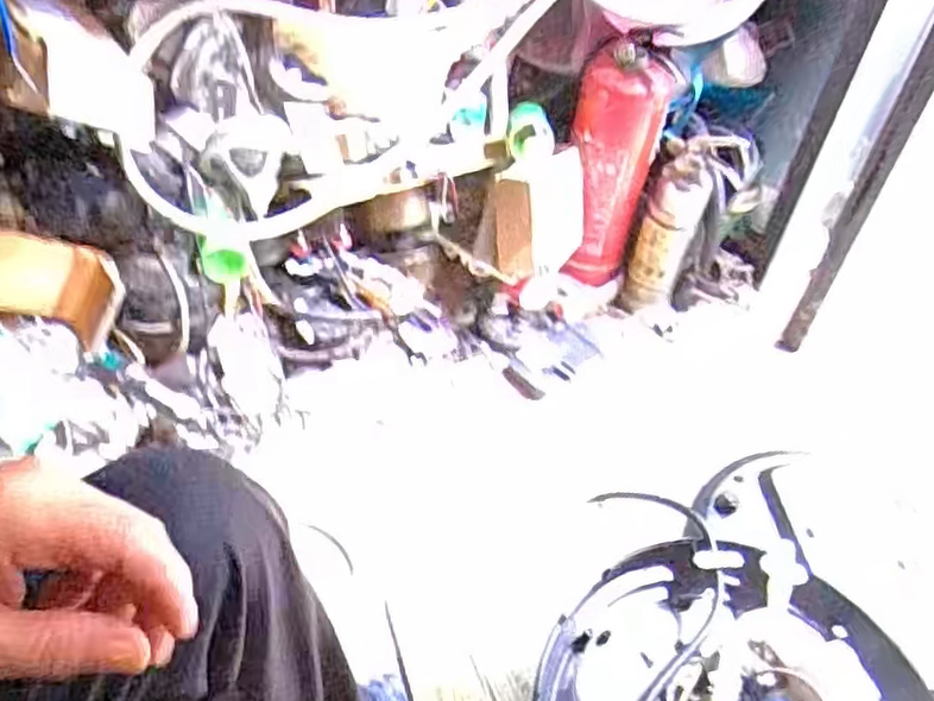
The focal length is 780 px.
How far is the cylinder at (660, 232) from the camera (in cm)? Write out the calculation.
Opposite edges: (693, 153), (646, 309)
Physical span ~ 28.7 cm
Span in the image = sqrt((693 - 646)**2 + (309 - 153)**2) = 163 px
Distance = focal length * physical span / span in the image = 780 * 28.7 / 163 = 137.3 cm
